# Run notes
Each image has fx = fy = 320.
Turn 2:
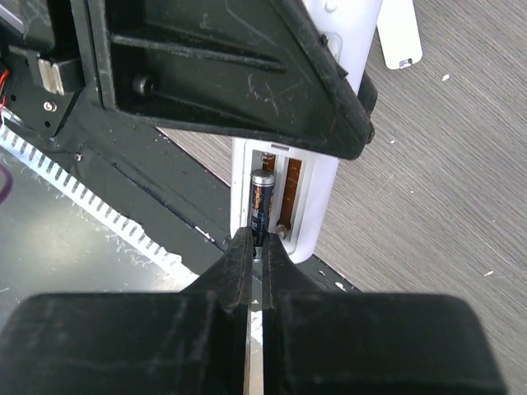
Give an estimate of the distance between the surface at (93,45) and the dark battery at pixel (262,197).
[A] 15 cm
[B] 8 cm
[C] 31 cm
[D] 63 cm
[B]
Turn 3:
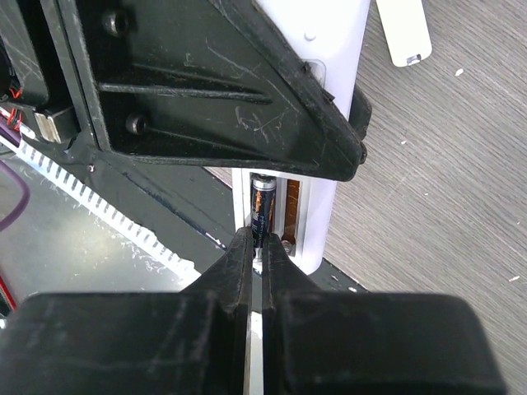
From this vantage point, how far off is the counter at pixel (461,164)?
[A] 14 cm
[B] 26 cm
[B]
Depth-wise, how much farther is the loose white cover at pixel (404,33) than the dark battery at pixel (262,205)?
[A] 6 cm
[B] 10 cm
[B]
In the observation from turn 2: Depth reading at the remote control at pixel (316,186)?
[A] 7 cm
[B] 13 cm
[B]
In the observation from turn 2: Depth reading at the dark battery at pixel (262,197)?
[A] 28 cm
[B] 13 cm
[B]
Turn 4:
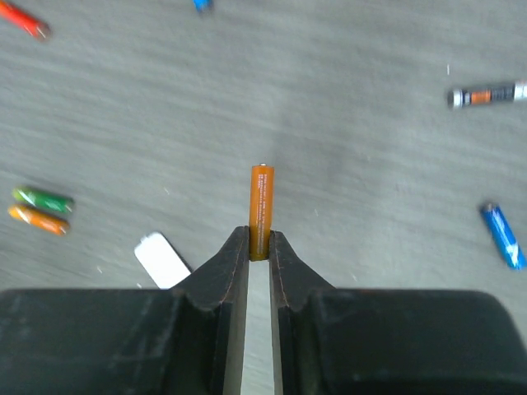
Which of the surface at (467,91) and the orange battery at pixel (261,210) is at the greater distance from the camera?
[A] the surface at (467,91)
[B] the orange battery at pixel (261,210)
[A]
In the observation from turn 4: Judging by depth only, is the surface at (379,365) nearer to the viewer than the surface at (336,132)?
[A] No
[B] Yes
[B]
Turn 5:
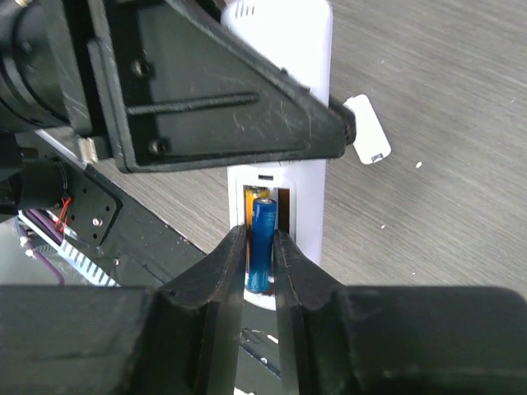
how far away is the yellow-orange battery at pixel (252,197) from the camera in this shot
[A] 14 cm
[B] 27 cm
[A]
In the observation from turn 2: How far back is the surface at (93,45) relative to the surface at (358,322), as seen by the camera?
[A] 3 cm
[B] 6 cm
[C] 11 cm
[B]
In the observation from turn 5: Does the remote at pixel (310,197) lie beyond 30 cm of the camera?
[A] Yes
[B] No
[B]
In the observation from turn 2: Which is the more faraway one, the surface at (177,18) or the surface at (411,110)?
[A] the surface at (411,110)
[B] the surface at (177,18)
[A]
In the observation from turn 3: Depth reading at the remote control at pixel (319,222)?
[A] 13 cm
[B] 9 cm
[A]
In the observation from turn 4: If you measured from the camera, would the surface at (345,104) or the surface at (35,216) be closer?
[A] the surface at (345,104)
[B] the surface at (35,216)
[A]
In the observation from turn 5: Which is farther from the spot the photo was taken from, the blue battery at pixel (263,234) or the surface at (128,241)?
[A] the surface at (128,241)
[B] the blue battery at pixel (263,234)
[A]
